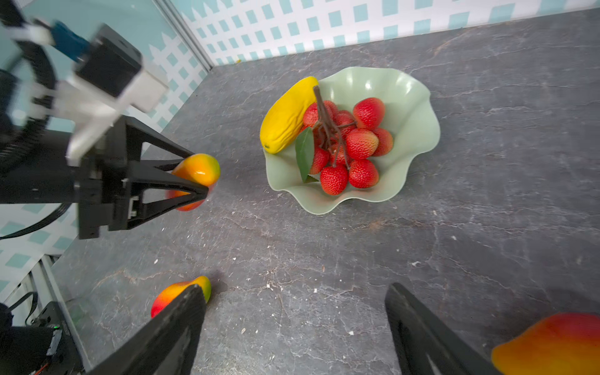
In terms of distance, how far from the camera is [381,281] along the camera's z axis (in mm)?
232

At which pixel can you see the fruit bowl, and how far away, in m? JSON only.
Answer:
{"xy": [412, 123], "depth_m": 0.264}

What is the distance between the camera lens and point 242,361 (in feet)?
0.80

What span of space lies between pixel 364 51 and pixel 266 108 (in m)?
0.24

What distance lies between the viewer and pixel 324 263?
26.5 cm

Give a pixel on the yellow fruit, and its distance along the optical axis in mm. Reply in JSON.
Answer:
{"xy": [289, 119], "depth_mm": 293}

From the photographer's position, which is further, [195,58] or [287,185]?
[195,58]

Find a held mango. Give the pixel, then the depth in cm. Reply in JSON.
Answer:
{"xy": [194, 172], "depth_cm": 23.5}

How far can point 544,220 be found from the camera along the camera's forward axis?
0.675ft

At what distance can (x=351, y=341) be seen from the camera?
0.21m

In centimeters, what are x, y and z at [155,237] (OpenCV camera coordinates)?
(-27.6, 10.1, 41.4)

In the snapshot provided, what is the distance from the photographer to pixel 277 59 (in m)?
0.60

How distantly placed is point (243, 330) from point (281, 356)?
0.06 m

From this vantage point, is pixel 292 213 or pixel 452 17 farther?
pixel 452 17

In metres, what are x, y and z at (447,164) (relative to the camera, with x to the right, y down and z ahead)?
(0.195, -0.020, 0.267)

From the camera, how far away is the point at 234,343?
25.7cm

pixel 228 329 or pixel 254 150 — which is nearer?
pixel 228 329

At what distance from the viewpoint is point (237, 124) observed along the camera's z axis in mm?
509

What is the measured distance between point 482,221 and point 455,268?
0.06 metres

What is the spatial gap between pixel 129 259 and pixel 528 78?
709mm
